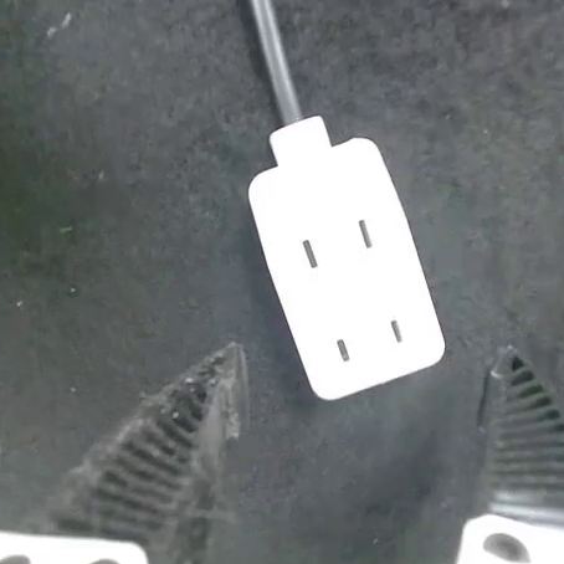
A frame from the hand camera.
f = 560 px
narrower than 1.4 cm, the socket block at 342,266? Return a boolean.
False
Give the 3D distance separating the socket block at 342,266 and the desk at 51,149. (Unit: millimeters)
70 mm.
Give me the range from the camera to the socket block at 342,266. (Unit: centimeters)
12.0 cm.
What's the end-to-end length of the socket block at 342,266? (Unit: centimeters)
5.9 cm.
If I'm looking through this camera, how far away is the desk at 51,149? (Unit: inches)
5.0 in.
